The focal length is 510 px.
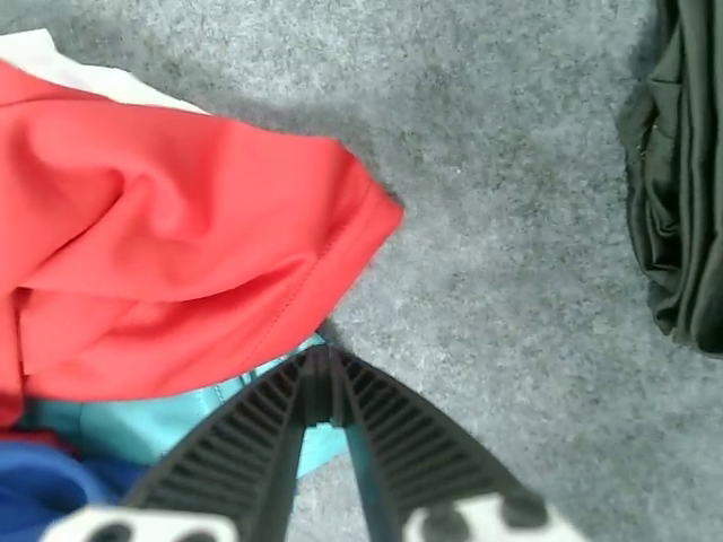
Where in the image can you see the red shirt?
(171, 237)

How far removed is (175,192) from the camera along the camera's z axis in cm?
16.4

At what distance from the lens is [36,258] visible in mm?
149

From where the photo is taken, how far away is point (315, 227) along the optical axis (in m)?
0.176

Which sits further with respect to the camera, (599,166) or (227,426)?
(599,166)

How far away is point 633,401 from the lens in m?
0.216

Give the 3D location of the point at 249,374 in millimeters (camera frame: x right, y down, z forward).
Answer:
(-45, 41, 207)

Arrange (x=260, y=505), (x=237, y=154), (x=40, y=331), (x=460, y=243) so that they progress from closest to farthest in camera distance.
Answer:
(x=260, y=505), (x=40, y=331), (x=237, y=154), (x=460, y=243)

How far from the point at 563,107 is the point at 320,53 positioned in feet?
0.319

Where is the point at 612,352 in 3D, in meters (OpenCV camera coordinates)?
(0.105, 0.034, 0.213)

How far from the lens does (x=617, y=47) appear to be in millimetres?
194

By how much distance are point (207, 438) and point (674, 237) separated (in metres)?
0.184

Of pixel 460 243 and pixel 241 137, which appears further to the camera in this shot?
pixel 460 243

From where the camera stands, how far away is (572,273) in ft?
0.686

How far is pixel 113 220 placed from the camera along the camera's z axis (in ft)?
0.525

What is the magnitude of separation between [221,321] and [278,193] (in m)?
0.048

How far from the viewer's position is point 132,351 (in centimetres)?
16.8

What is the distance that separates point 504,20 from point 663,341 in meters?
0.144
